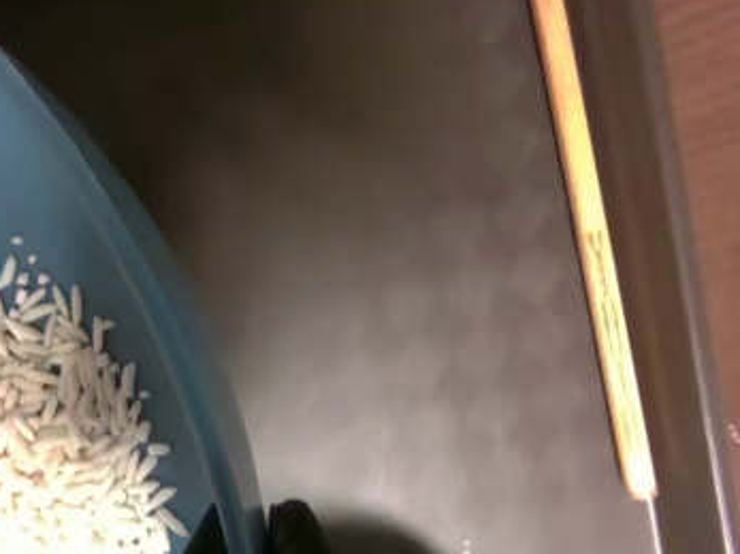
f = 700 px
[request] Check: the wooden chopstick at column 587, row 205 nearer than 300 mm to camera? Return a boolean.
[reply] True
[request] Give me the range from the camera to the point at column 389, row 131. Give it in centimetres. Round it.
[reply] 19 cm
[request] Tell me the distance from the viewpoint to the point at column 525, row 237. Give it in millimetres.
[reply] 197 mm
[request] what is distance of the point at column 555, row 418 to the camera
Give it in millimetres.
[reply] 202 mm
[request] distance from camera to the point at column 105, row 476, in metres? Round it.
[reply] 0.11 m
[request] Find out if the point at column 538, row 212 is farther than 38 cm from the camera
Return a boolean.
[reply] False
